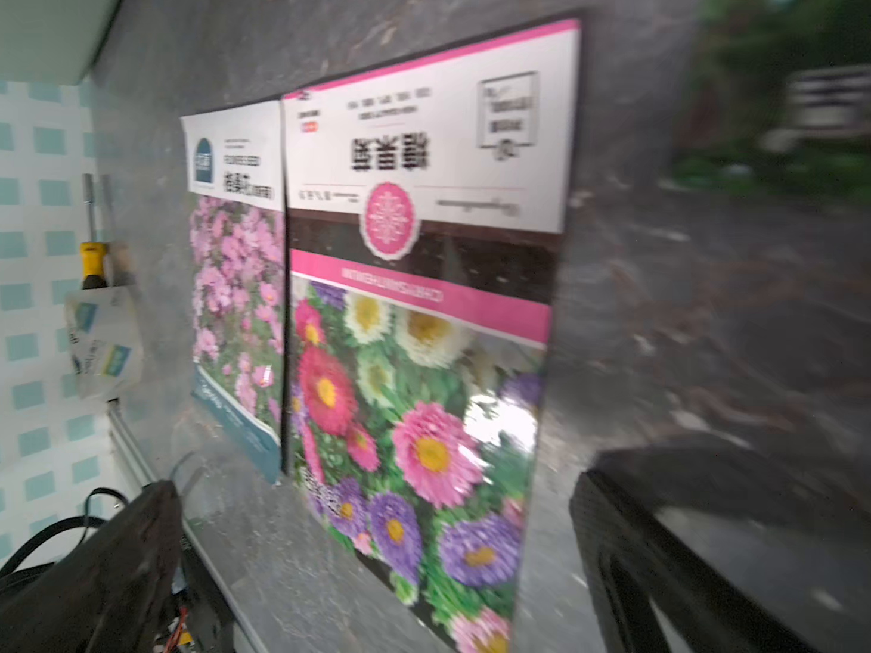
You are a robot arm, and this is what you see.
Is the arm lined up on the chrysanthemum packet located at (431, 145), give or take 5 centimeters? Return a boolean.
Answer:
False
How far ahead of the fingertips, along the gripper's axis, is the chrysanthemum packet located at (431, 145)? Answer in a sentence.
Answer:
The gripper's remaining advance to be level with the chrysanthemum packet located at (431, 145) is 0.060 meters.
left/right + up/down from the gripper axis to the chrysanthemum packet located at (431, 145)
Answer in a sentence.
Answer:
In the end effector's frame, pointing the fingers straight at the chrysanthemum packet located at (431, 145) calls for a shift of 0.015 meters to the right and 0.069 meters up.
